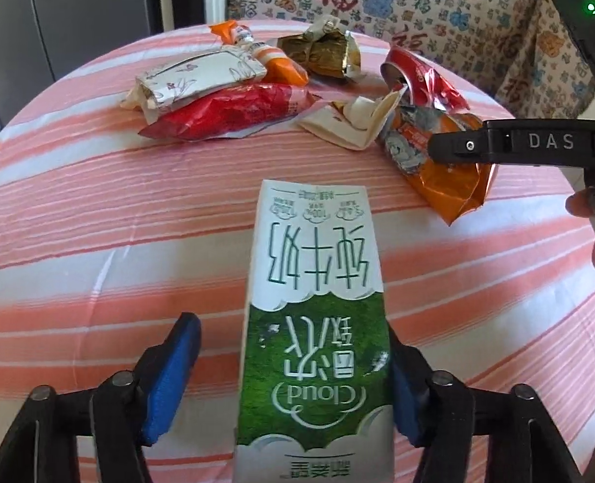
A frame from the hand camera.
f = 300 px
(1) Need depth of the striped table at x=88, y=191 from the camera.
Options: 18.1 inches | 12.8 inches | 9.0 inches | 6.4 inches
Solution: 6.4 inches
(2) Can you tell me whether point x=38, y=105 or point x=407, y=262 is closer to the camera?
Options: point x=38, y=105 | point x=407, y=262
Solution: point x=407, y=262
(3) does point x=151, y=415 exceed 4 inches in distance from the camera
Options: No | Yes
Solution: No
